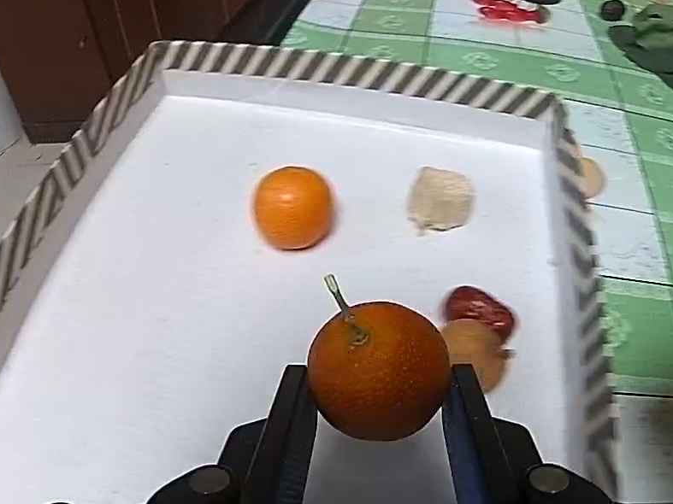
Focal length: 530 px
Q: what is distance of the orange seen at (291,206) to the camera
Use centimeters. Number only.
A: 20.2
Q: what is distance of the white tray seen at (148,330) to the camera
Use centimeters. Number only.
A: 18.9
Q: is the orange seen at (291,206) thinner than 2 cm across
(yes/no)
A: no
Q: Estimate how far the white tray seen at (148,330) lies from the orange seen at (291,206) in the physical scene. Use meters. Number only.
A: 0.074
